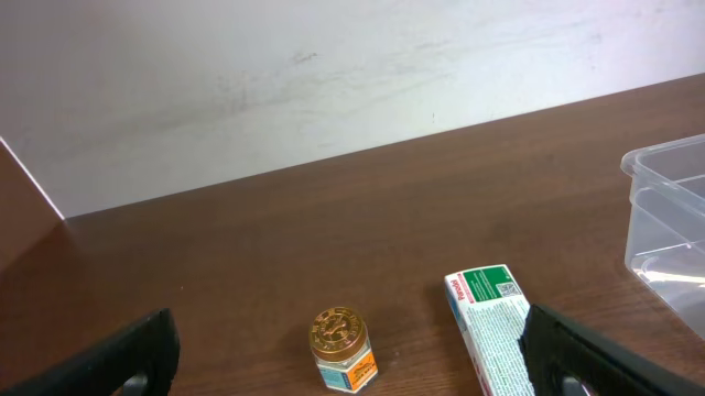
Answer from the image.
What is the projected distance from the fingertips to the box at (x=488, y=301) along the approach direction? Roughly 0.133 m.
Homework: given the wrist camera view, must the robot's hand move up or down to point directly at the gold lid? Down.
How far must you still advance to be level with the container at (x=664, y=166)? Roughly 0.172 m.
Which side of the fingers is the gold lid on, and how far over? Left 0.010 m.
